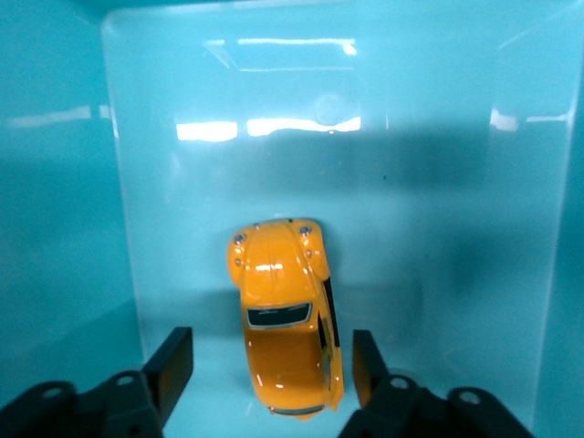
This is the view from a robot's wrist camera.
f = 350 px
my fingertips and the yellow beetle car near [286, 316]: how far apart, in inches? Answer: 0.9 in
